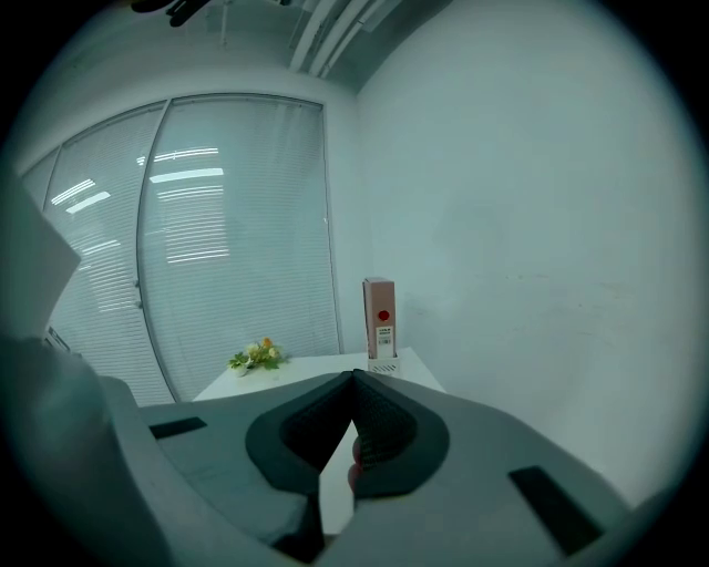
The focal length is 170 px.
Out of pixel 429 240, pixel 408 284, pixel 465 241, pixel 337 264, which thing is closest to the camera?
pixel 465 241

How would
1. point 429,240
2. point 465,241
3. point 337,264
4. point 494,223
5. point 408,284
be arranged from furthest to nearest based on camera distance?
point 337,264
point 408,284
point 429,240
point 465,241
point 494,223

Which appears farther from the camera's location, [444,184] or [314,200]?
[314,200]

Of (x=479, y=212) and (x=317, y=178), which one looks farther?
(x=317, y=178)

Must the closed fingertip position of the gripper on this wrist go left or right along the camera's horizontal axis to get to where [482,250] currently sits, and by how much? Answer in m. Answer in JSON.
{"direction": "right", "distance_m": 0.463}

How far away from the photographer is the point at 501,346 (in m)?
0.467

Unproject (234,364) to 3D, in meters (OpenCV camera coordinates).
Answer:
(-0.446, 0.301, 0.501)

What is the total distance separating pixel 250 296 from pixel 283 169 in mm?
773

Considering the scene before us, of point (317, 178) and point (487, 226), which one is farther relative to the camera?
point (317, 178)

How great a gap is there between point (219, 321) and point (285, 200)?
2.495 ft

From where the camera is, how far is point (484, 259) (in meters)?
0.508

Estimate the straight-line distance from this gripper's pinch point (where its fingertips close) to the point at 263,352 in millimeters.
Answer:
638

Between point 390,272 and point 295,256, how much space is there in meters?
0.566

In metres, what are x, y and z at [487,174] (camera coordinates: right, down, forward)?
(0.465, -0.383, 0.434)

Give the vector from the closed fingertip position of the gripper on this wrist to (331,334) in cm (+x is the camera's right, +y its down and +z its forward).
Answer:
(-14.3, 27.5, 92.0)

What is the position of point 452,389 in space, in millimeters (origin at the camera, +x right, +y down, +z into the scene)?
(456, 499, 645)

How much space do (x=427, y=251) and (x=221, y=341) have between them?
1.135 m

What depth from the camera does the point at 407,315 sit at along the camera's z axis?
89.1 cm

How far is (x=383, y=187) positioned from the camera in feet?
3.080

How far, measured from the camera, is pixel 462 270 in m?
0.592

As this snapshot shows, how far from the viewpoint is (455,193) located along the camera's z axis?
0.560m

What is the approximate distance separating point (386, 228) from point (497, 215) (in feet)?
2.029

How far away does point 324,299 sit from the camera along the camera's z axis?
3.295 feet

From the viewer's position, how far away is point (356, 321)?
106.6 cm

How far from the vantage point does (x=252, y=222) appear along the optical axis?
0.797 meters

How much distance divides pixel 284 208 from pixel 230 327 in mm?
719

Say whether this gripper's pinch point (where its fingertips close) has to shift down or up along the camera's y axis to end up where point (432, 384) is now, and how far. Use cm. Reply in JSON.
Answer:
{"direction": "down", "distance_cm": 24.2}
